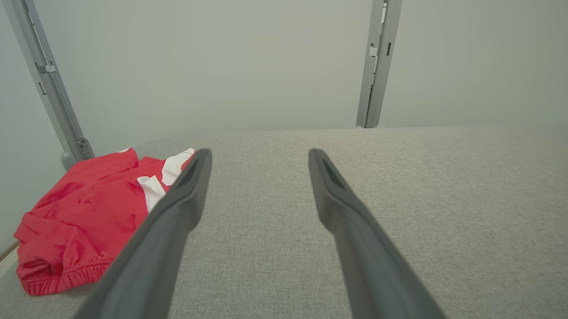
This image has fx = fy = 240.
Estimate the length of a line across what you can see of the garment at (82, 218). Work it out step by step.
Real span ≈ 24.3 cm
Edges: (27, 291), (135, 151)
Apparent span = √((135 − 27)² + (291 − 151)²) = 177 px
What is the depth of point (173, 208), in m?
0.074
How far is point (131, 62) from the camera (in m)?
0.754
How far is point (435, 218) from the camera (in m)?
0.269
